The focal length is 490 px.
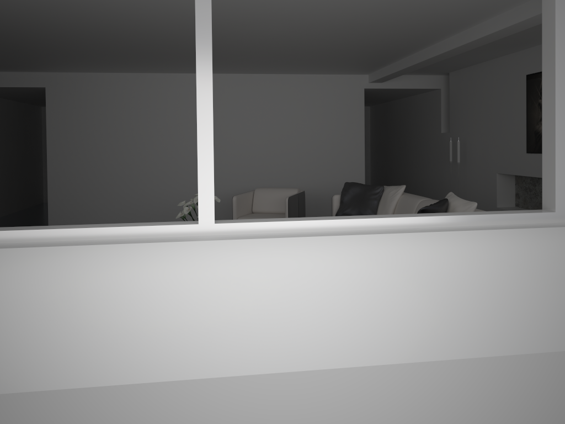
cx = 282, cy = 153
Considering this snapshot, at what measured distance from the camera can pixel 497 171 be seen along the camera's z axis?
6894mm

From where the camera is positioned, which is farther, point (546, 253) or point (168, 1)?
point (168, 1)

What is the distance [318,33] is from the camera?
522 cm

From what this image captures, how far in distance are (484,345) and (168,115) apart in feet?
20.1

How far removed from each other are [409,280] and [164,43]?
4.01 m

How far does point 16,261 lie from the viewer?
2.61 m

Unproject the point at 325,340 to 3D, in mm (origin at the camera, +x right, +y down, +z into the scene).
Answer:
(254, 1098, 2849)

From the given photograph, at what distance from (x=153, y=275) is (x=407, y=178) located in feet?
26.8

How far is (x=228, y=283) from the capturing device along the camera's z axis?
277cm

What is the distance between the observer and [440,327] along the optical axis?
295cm

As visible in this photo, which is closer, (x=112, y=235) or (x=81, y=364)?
(x=112, y=235)

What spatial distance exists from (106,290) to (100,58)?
4.61 meters

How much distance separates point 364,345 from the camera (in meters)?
2.88

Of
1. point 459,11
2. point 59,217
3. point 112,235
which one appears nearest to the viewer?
point 112,235

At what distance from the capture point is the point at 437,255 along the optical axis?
2.94 metres

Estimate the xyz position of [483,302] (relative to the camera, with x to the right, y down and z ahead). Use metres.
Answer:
(1.23, 0.91, 2.98)

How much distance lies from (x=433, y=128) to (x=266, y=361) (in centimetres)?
694

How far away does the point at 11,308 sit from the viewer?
2611 mm

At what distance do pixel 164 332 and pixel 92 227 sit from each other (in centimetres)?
78

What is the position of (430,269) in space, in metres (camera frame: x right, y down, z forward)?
(0.89, 0.70, 2.93)

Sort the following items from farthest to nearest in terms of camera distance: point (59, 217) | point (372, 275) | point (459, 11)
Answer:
point (59, 217) > point (459, 11) > point (372, 275)

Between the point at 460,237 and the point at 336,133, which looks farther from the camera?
the point at 336,133

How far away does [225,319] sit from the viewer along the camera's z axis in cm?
277
